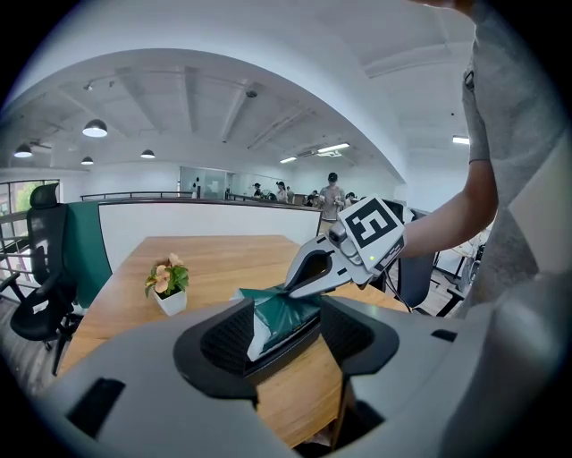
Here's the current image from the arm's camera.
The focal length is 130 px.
- I want to know how far pixel 299,173 is from the camera. A rough figure will do. Say it as you would aloud.
- eighteen feet
- Estimate depth: pixel 290,115. A rough figure will do. Say it as you would aloud.
- ten feet
- Between pixel 188,289 and pixel 173,171, which is further from where the shot was taken?
- pixel 173,171
- Pixel 387,181 and pixel 311,309: which one is nearer to the camera?
- pixel 311,309
- Taking 2 feet as the threshold, is pixel 179,309 beyond it from the camera? (yes/no)
- no
